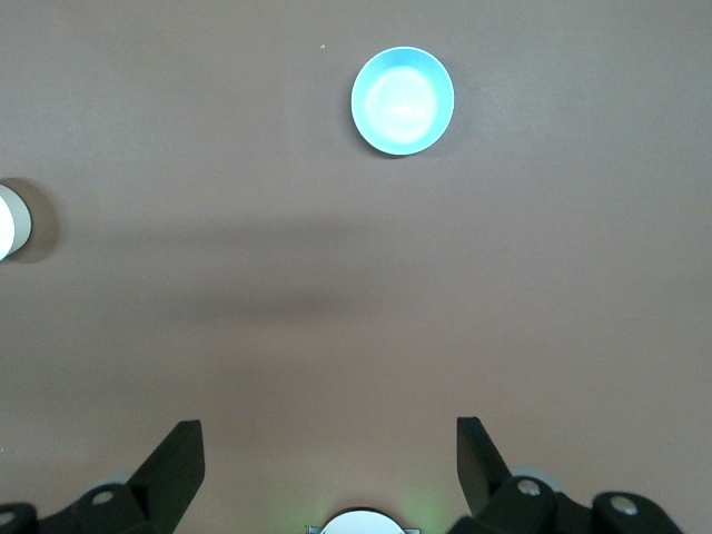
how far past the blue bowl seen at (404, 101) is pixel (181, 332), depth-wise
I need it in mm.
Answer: The gap is 89 millimetres.
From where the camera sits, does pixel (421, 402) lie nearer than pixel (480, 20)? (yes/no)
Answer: no
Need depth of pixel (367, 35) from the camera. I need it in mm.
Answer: The camera is 524 millimetres from pixel (367, 35).
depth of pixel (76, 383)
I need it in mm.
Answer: The camera is 658 millimetres from pixel (76, 383).
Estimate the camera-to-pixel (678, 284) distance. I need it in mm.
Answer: About 576 millimetres from the camera.
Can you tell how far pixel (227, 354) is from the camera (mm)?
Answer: About 633 millimetres from the camera.
